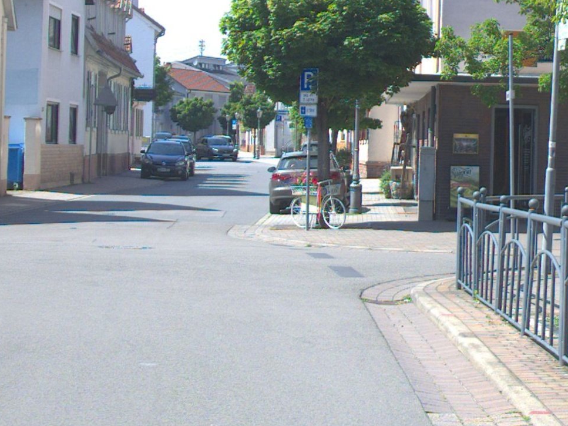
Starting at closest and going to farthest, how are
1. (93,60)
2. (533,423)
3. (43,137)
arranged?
(533,423)
(43,137)
(93,60)

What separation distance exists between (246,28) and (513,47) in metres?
6.49

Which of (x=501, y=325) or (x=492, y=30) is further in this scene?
(x=492, y=30)

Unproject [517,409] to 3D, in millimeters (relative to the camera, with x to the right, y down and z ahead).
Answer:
(1304, 1090, 11219)

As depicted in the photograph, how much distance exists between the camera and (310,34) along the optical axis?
121ft

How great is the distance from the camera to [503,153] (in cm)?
4027

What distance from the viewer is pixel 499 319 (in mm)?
16526

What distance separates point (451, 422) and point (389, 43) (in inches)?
1053

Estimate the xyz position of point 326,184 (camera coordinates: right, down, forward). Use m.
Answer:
(0.81, -0.54, 38.47)

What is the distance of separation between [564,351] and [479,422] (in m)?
2.77

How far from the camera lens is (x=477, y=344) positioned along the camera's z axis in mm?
14812

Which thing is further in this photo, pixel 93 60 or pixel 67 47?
pixel 93 60

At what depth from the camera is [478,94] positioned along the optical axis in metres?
40.2

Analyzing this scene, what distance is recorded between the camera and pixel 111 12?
73.0 meters

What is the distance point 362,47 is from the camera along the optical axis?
122 feet

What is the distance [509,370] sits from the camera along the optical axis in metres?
12.9

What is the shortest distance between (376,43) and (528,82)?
4312 mm

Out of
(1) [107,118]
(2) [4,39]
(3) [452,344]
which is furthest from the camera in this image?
(1) [107,118]

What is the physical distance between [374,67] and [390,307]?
60.3 feet

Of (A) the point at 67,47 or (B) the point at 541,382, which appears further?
(A) the point at 67,47

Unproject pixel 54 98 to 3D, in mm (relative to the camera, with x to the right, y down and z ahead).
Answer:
(-6533, -3239, 57564)

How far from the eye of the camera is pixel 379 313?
18.3m

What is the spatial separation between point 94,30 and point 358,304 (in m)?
46.4
